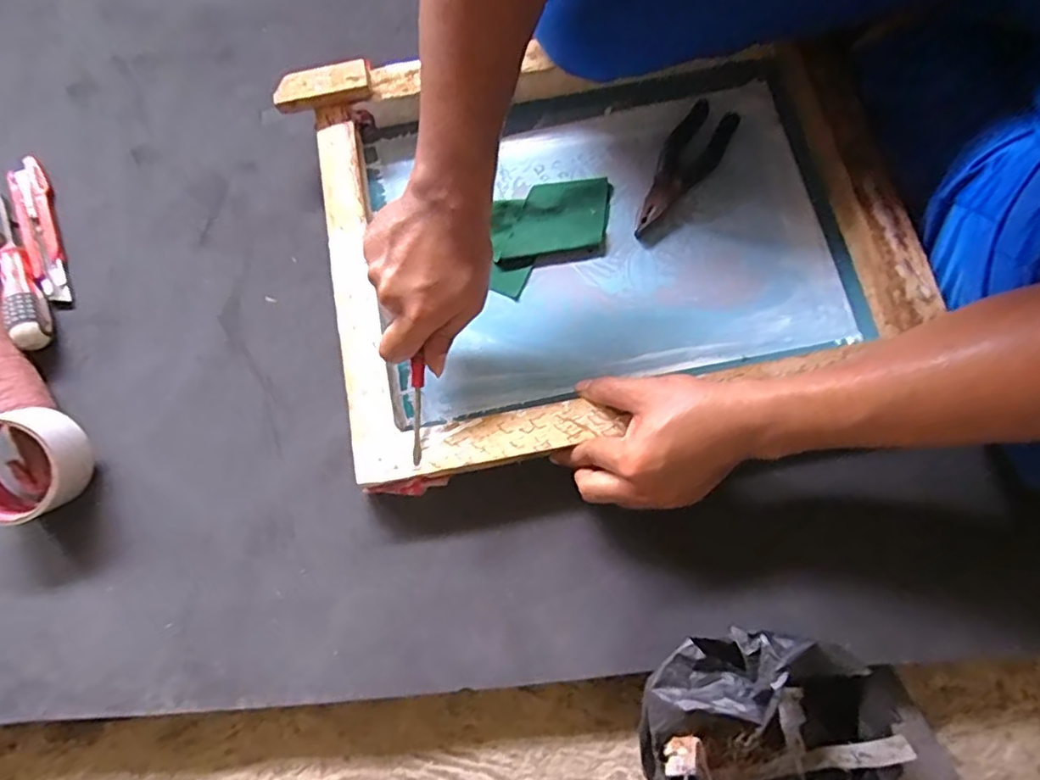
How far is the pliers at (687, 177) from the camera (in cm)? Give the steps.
Edges: (709, 103), (639, 239)
True span across the view ≈ 14.0 cm
Span in pixels = √((709 - 639)² + (239 - 103)²) = 153 px
Focal length ≈ 610 px
Distance from the camera = focal length × true span / span in pixels = 610 × 14.0 / 153 = 55.8 cm
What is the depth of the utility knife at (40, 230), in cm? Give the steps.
Edges: (26, 156), (54, 303)
True span across the view ≈ 13.6 cm
Span in pixels = √((54 - 26)² + (303 - 156)²) = 150 px
Distance from the camera = focal length × true span / span in pixels = 610 × 13.6 / 150 = 55.3 cm
